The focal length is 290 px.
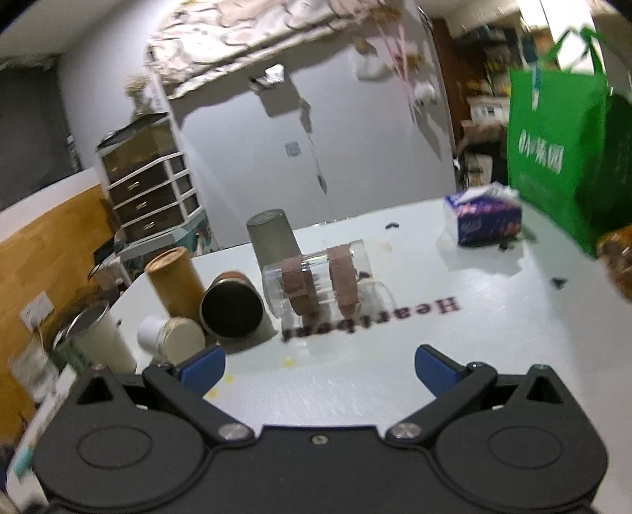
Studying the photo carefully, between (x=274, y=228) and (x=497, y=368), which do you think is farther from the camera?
(x=274, y=228)

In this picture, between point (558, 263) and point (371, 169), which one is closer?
point (558, 263)

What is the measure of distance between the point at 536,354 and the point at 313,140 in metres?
1.111

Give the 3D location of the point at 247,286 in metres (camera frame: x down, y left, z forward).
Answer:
(0.015, 0.092, 0.354)

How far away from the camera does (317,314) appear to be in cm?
38.3

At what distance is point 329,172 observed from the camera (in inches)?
46.28

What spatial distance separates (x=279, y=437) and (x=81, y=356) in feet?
1.617

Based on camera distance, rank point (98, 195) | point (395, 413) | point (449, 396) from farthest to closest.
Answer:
point (98, 195) > point (395, 413) > point (449, 396)

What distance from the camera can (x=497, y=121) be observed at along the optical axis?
3.307 ft

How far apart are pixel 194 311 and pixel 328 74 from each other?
1.031m

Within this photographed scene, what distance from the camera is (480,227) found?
40.5cm

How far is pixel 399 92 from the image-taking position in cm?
98.0

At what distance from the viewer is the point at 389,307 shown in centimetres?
35.6

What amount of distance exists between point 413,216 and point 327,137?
705 mm

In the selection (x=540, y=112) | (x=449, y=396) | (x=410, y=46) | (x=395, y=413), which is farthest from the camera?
(x=410, y=46)

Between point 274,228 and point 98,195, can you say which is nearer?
point 274,228

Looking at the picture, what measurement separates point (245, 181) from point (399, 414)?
1.175m

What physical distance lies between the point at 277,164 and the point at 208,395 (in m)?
1.054

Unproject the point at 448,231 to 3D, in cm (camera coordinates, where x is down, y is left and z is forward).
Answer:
(-7.4, -21.9, 47.2)

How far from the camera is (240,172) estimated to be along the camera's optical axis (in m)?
1.180

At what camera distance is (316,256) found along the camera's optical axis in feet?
1.174

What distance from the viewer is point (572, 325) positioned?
23.0 cm

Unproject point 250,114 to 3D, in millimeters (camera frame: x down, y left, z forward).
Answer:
(-656, 291, 1048)
